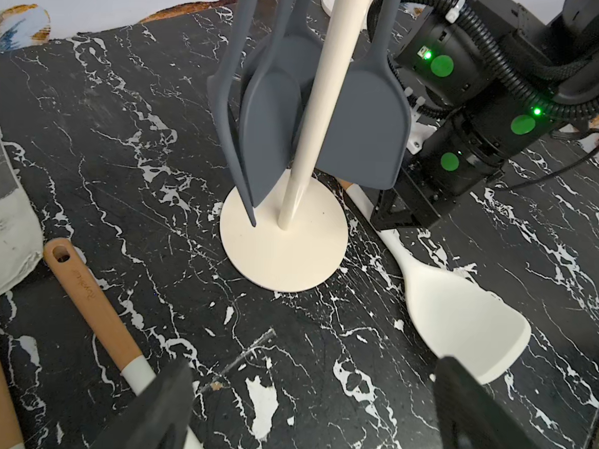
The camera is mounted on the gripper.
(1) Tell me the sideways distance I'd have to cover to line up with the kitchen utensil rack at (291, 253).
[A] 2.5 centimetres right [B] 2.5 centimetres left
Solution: B
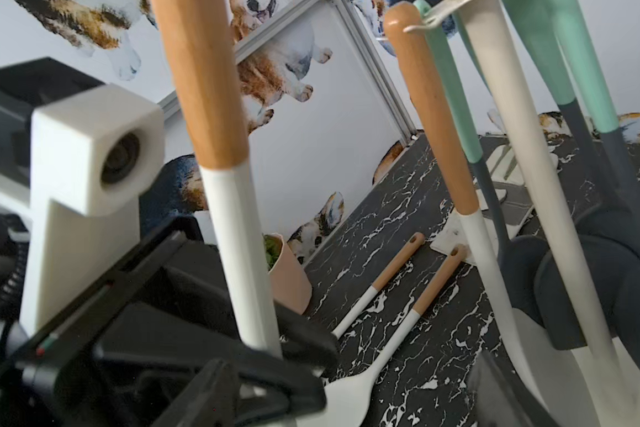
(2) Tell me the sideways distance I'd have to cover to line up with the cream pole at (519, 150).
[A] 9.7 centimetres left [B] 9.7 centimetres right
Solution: B
